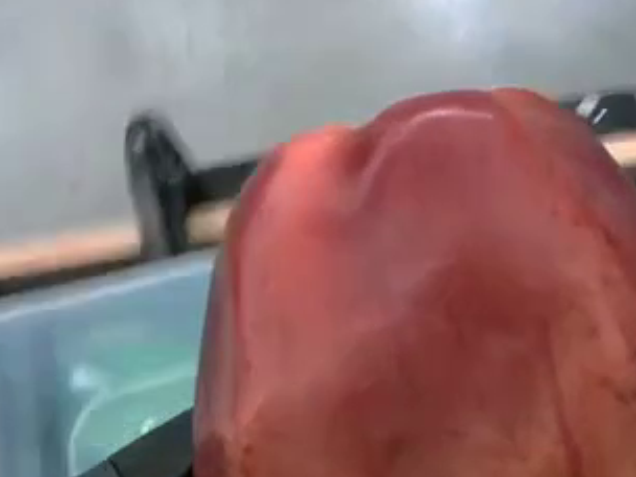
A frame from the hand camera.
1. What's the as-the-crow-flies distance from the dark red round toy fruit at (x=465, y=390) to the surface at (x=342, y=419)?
It's about 12 mm.
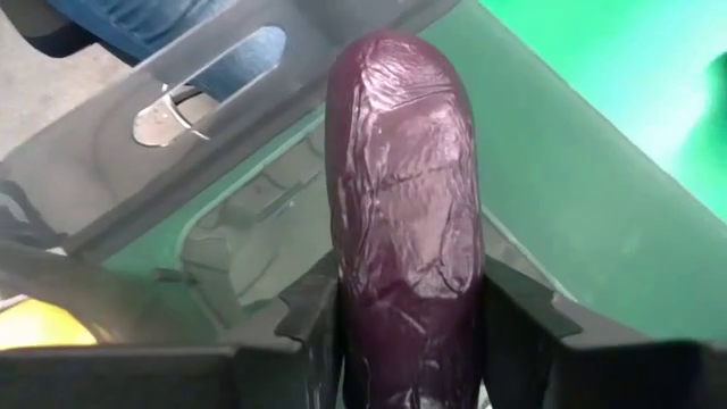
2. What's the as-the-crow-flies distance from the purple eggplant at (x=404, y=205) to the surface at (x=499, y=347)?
It's about 37 mm.
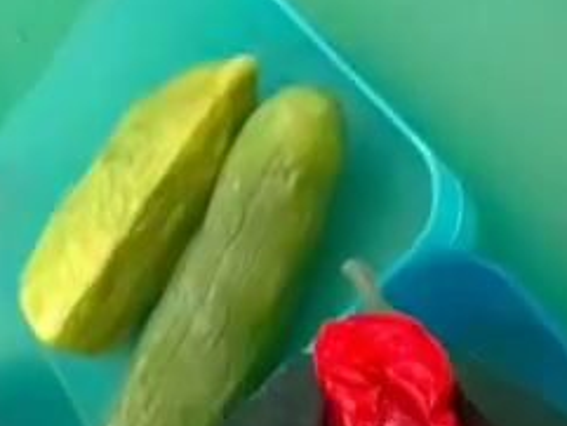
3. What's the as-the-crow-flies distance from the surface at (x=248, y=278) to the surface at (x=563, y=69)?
It's about 113 mm.
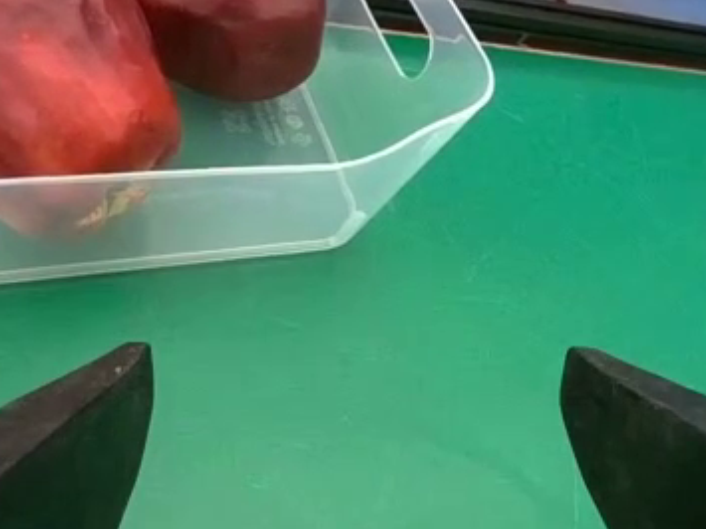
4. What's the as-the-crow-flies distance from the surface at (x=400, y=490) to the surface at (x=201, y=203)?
It's about 110 mm.
